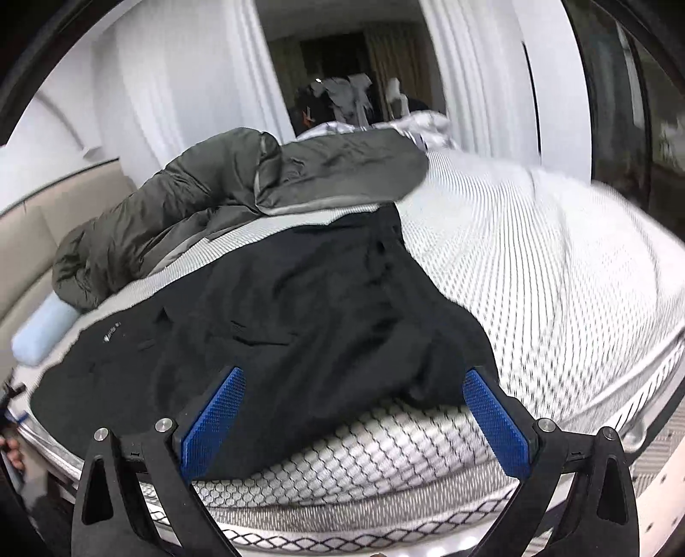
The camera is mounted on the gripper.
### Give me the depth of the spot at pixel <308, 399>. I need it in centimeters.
approx. 16.9 centimeters

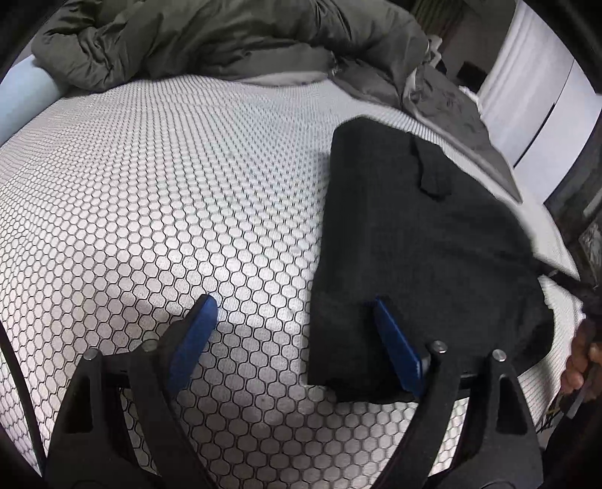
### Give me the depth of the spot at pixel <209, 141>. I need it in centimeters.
approx. 19.8 centimeters

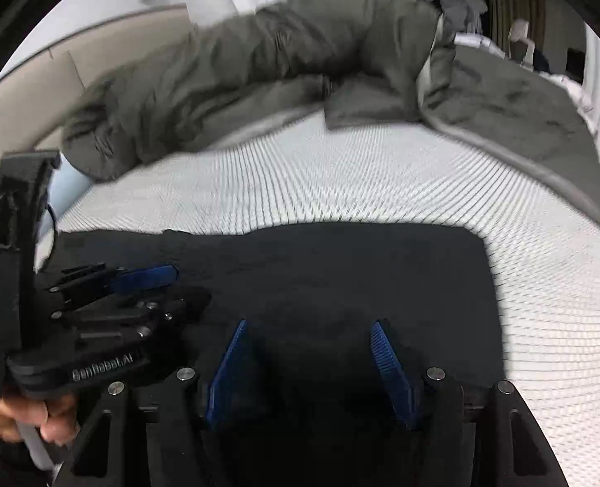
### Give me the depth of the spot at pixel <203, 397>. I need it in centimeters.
approx. 6.6 centimeters

